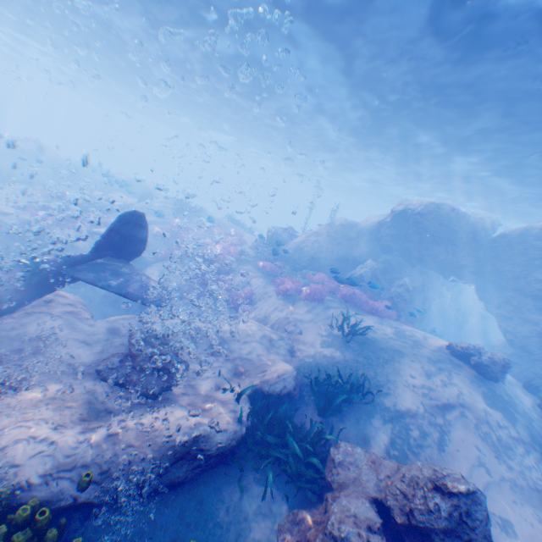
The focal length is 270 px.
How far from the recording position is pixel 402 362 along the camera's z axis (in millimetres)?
9391

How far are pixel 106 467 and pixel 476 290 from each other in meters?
22.0

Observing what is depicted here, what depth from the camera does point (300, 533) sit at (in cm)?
455

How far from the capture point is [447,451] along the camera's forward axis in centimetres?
697

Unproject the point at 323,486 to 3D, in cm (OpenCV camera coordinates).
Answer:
(105, 427, 536)

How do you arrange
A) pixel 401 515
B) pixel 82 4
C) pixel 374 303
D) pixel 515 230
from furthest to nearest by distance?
1. pixel 82 4
2. pixel 515 230
3. pixel 374 303
4. pixel 401 515

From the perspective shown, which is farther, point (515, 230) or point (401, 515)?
point (515, 230)

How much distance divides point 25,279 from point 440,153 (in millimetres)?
23266

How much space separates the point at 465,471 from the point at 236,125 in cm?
3452

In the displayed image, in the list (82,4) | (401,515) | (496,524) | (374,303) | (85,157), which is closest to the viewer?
(401,515)

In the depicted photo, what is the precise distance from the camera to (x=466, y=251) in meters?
16.0

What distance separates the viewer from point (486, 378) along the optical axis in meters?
9.67

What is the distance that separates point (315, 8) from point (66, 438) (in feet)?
49.2

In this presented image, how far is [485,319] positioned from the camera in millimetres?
25875

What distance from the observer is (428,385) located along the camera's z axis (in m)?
8.62

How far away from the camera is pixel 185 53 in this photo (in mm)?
18359

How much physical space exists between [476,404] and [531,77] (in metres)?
11.8

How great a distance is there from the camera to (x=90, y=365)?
5984 millimetres

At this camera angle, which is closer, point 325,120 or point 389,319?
point 389,319

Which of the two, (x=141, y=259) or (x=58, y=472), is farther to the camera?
(x=141, y=259)

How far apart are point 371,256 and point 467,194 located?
51.2ft

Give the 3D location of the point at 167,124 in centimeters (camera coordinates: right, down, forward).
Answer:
(-1869, -2631, 4881)

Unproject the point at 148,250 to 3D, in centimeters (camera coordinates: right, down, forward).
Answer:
(-835, -142, 1848)
